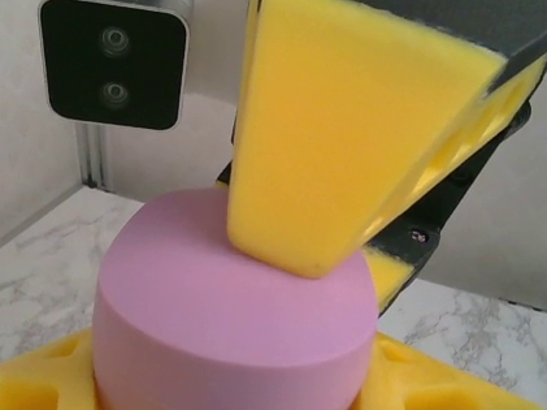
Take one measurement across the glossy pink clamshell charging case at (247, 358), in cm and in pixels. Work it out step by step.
Actual size: about 3.6 cm
Opposite edges: (98, 286), (348, 407)
Size in pixels = sqrt((348 - 98)^2 + (407 - 286)^2) = 278 px
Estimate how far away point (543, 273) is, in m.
0.668
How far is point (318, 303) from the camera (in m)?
0.067
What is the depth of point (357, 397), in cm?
6.8
